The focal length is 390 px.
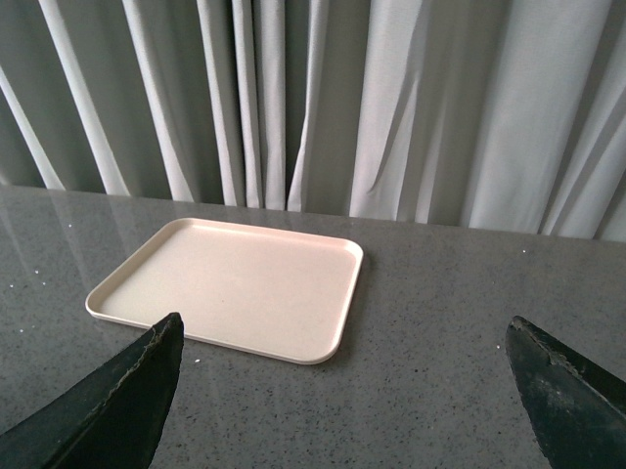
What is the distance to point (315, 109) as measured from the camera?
545 millimetres

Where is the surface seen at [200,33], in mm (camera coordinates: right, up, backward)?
(-164, 298, -560)

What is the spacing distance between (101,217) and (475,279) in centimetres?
59.2

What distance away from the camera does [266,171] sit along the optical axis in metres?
0.64

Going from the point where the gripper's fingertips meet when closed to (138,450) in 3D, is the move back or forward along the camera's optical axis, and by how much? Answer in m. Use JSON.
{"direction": "back", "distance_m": 0.022}

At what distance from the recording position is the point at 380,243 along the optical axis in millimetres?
577

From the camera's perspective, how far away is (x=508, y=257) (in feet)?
1.80

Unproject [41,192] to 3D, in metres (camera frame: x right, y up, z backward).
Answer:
(-0.515, 0.088, -0.731)

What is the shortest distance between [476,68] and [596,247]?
31.8 centimetres

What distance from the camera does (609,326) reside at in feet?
1.42

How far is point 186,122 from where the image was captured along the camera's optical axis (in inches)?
24.85

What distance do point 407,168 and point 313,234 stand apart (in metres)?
0.17

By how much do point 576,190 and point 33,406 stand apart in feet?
2.24

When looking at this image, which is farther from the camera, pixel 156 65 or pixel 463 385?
pixel 156 65

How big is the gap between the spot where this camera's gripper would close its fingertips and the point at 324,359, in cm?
30.5

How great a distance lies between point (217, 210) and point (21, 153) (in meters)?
0.41

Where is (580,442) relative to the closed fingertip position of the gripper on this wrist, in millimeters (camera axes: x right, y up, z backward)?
(45, -18, 24)

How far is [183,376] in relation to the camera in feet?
1.24

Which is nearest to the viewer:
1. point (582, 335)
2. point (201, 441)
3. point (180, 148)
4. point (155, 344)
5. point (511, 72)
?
point (155, 344)

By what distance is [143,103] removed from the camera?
637mm

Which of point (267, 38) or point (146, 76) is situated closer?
point (267, 38)

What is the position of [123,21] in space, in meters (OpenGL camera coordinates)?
(-0.279, 0.321, -0.567)

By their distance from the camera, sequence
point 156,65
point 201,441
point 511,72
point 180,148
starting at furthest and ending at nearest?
point 180,148
point 156,65
point 511,72
point 201,441

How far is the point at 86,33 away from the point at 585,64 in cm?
66.7

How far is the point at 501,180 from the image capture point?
554 mm

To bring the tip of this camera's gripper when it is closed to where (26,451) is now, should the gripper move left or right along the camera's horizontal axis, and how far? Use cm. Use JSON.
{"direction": "left", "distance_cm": 5.0}

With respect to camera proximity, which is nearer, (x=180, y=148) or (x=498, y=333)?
(x=498, y=333)
